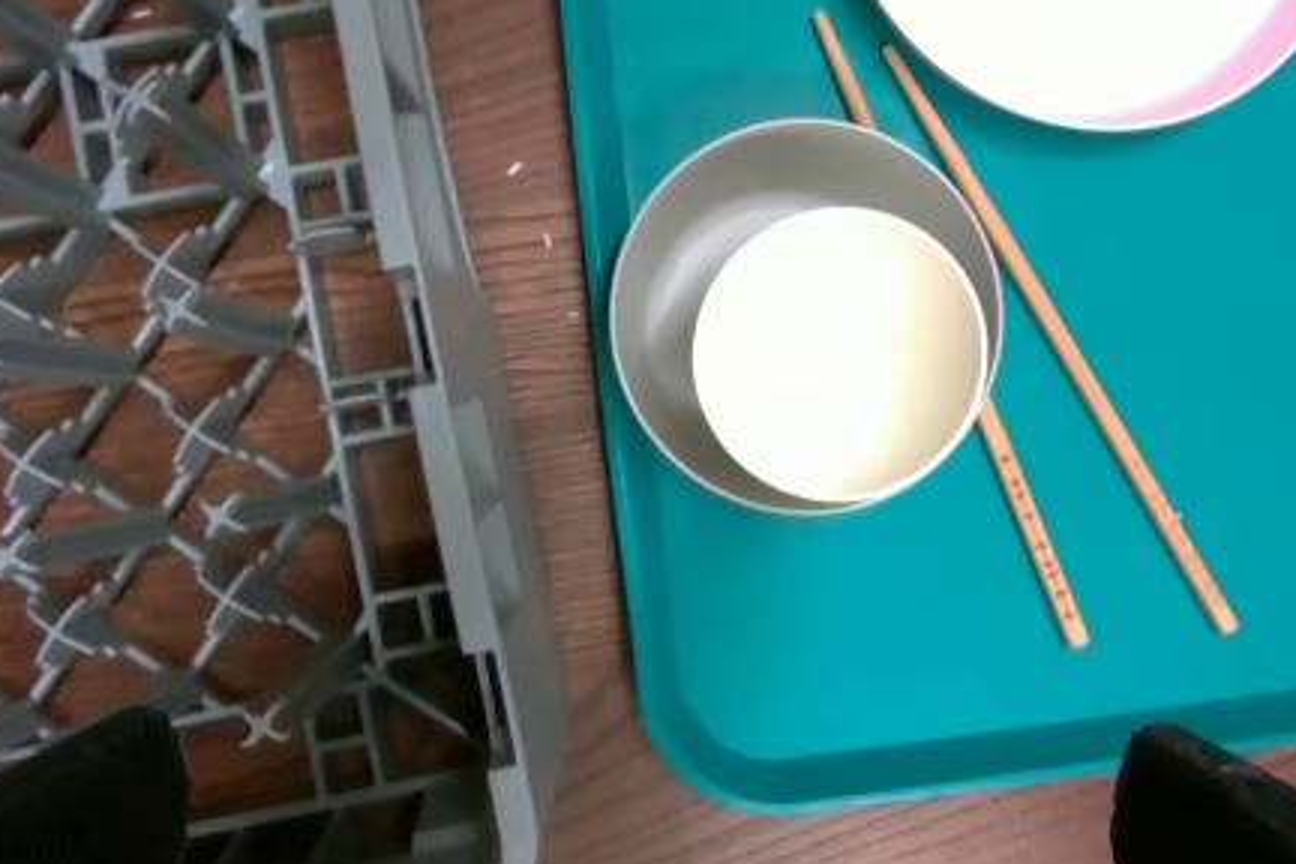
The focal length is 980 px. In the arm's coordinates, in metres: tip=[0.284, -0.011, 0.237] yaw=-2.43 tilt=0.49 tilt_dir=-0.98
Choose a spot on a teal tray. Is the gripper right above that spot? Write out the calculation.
Teal tray: at (862, 673)
Going straight down, the gripper lands at: (604, 533)
Error right in the image ≈ 0.090 m
Error up in the image ≈ -0.049 m
Image right, in the arm's axes = (cos(yaw), sin(yaw)) = (cos(-2.43), sin(-2.43)) = (-0.757, -0.653)
Image up, in the arm's axes = (-sin(yaw), cos(yaw)) = (0.653, -0.757)
Move = error right × image right + error up × image up = 0.090 × (-0.757, -0.653) + (-0.049) × (0.653, -0.757) = (-0.100, -0.022) m
New position = tip + move = (0.284, -0.011) + (-0.100, -0.022) = (0.184, -0.033) m
Length of the move = √((-0.100)² + (-0.022)²) = 0.102 m
Lined up (within 0.02 m)? 0.102 ≥ 0.02, so no
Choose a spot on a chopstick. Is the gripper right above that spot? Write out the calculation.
Chopstick: at (1006, 463)
Going straight down, the gripper lands at: (604, 533)
Error right in the image ≈ 0.140 m
Error up in the image ≈ 0.026 m
Image right, in the arm's axes = (cos(yaw), sin(yaw)) = (cos(-2.43), sin(-2.43)) = (-0.757, -0.653)
Image up, in the arm's axes = (-sin(yaw), cos(yaw)) = (0.653, -0.757)
Move = error right × image right + error up × image up = 0.140 × (-0.757, -0.653) + 0.026 × (0.653, -0.757) = (-0.089, -0.111) m
New position = tip + move = (0.284, -0.011) + (-0.089, -0.111) = (0.195, -0.122) m
Length of the move = √((-0.089)² + (-0.111)²) = 0.142 m
Lined up (within 0.02 m)? 0.142 ≥ 0.02, so no
